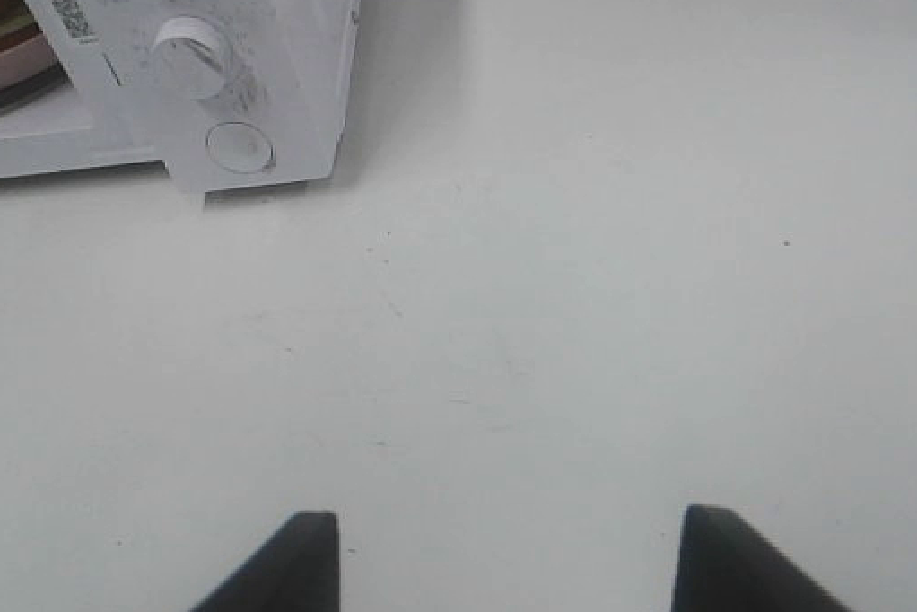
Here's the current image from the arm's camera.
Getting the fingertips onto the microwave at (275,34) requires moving 10.8 cm left, 5.4 cm up and 38.0 cm forward.
